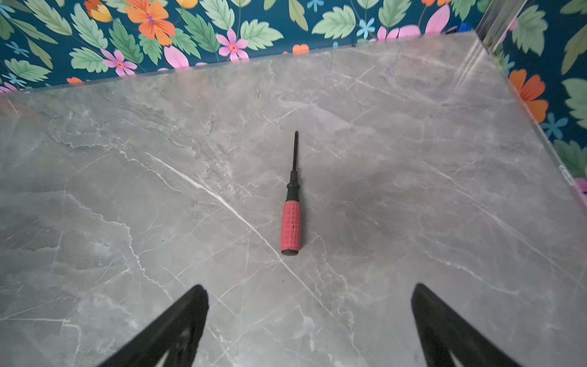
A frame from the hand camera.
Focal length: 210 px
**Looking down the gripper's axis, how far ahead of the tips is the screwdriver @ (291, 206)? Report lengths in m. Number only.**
0.133

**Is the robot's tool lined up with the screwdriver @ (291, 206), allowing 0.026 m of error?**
No

